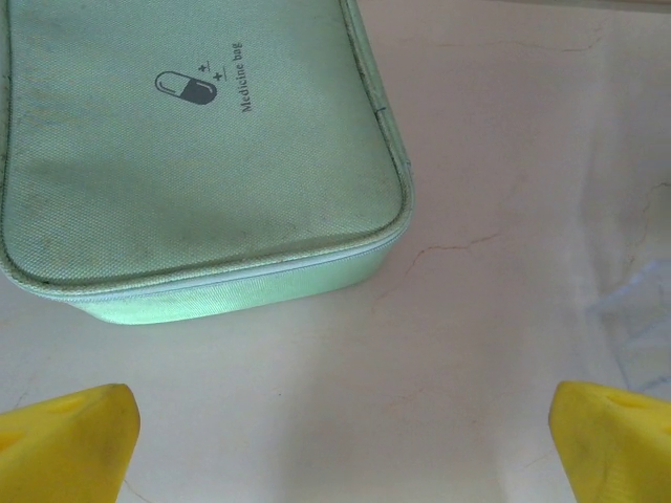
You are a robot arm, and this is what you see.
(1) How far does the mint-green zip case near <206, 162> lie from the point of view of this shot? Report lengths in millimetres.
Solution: about 231 mm
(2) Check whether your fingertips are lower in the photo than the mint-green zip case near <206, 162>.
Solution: yes
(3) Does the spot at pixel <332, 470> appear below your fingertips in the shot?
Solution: yes
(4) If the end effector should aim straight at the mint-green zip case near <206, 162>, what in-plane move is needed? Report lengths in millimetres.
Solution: 76 mm left and 16 mm up
